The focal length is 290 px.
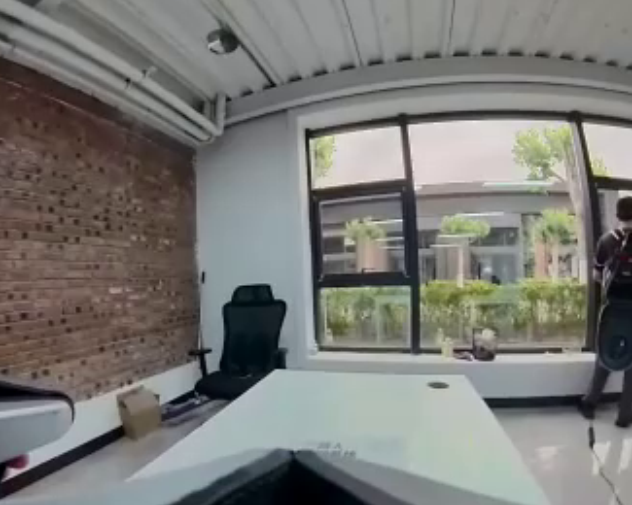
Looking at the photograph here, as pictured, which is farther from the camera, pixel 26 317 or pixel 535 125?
pixel 535 125

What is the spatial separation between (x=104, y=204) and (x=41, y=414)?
226.6cm

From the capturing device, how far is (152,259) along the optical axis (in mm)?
2263

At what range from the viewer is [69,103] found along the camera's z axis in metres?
1.584

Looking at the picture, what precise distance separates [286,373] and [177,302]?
1.982 meters

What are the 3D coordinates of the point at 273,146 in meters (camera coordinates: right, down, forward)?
(-0.393, -1.011, 2.758)

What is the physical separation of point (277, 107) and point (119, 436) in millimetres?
3051

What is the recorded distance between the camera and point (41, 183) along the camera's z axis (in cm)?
140.4

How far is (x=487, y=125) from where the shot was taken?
8.250 feet

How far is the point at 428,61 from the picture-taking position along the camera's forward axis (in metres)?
2.274

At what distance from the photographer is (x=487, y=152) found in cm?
250.1

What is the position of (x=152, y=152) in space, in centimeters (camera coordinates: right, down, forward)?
(-139.9, -91.8, 235.1)

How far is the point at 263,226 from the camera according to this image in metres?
2.701

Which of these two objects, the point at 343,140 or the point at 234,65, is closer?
the point at 234,65

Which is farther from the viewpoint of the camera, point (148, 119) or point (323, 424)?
point (148, 119)

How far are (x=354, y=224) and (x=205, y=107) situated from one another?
1845 millimetres

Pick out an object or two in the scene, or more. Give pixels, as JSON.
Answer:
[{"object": "person", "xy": [629, 212]}]

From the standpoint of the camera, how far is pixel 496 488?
0.294 metres
